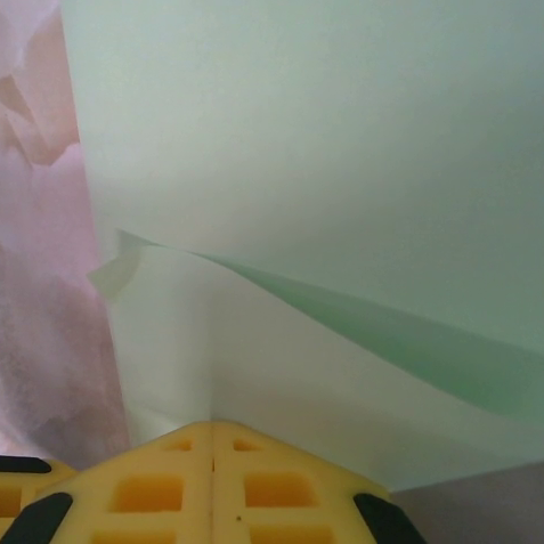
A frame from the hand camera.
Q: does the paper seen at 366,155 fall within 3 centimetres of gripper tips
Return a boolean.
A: False
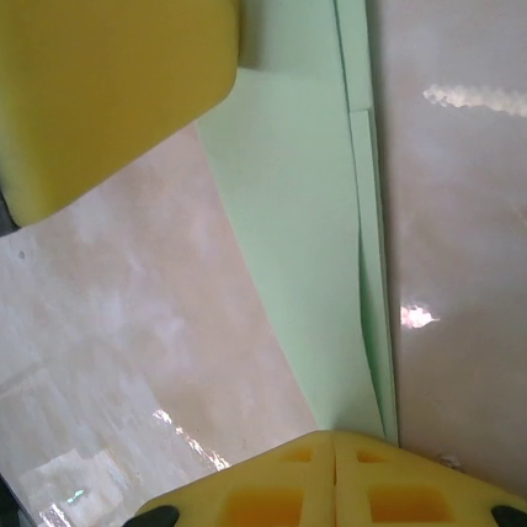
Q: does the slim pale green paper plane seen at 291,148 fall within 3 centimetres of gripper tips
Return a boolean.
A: False
